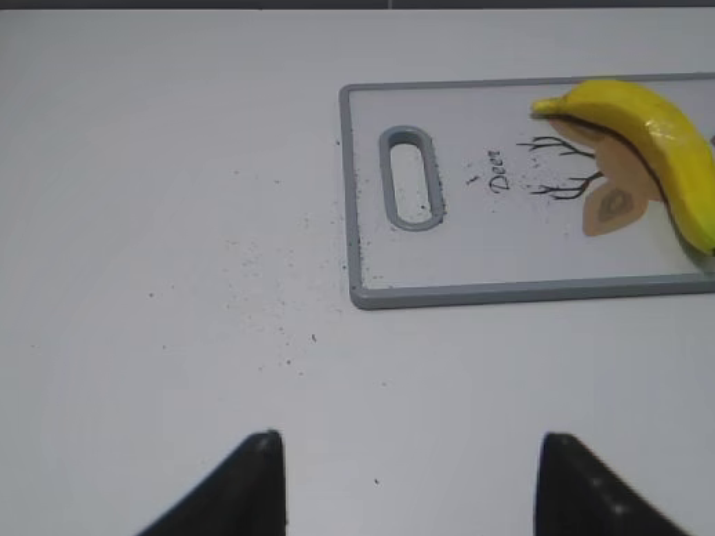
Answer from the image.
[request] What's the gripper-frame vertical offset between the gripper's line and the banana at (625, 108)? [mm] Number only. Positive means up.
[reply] 33
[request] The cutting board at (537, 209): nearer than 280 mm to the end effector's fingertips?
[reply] No
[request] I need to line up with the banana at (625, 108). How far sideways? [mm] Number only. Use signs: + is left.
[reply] -159
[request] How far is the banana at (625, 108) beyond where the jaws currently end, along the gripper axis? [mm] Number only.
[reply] 408
